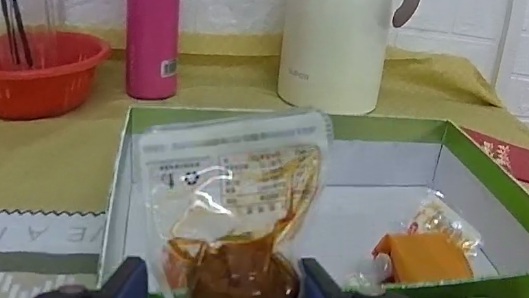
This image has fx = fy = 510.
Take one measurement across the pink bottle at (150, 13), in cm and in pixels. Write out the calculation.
Physical span ≈ 6.0 cm
Edge pixels: (127, 13), (178, 15)
Span in pixels = sqrt((178 - 127)^2 + (15 - 13)^2) = 51 px
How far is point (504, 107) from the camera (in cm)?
71.2
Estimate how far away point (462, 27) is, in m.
0.719
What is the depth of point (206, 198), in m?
0.155
